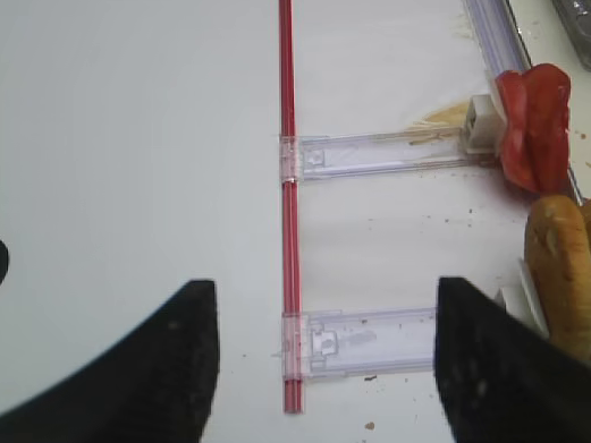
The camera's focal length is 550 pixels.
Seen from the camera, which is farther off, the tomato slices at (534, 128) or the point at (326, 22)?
point at (326, 22)
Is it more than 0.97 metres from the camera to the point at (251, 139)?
no
